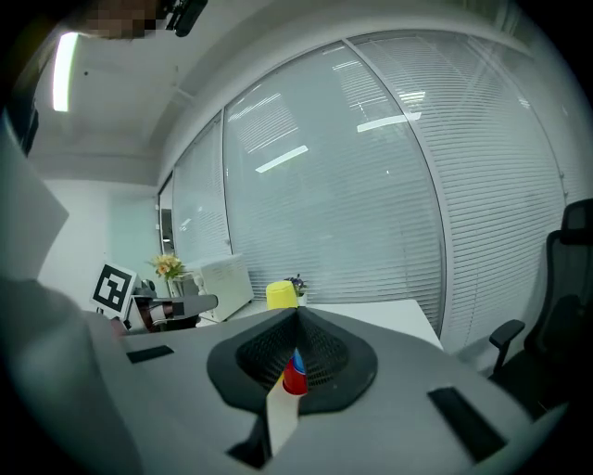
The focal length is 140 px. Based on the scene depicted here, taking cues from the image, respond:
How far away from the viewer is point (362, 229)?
0.523 m

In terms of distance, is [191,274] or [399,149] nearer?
[399,149]

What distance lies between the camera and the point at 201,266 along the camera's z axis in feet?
1.549

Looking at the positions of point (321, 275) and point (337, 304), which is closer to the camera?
point (337, 304)

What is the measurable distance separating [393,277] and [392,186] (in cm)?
35.1

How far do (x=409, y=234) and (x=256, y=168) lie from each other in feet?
2.662

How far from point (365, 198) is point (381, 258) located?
9.45 inches

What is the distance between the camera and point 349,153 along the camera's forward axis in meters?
0.517

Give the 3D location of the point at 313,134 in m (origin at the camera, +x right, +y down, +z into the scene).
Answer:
(0.076, -0.494, 0.579)

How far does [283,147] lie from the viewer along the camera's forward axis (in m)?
0.652

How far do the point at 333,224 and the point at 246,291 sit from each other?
53.1cm

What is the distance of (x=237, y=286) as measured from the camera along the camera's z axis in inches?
24.32

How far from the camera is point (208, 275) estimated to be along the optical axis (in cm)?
49.1

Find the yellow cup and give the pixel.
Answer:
[281,295]

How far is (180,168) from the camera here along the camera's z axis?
127.9cm

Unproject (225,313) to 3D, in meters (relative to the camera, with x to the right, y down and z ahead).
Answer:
(-0.309, 0.325, 0.520)

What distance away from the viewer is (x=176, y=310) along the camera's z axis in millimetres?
147

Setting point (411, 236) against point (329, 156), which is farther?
point (329, 156)
